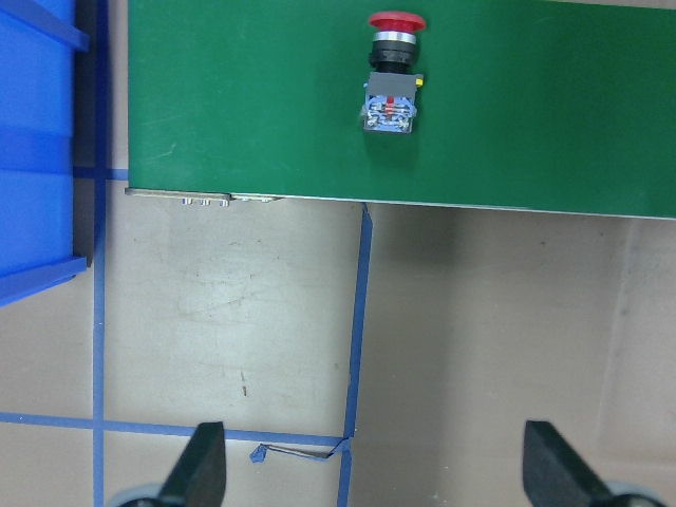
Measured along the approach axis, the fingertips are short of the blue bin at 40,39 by 223 millimetres.
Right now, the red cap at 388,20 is 283 millimetres from the gripper tips.
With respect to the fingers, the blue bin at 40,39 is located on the left.
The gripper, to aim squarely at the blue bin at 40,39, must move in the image up.
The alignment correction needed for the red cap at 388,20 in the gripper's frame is 19 millimetres right and 198 millimetres up.
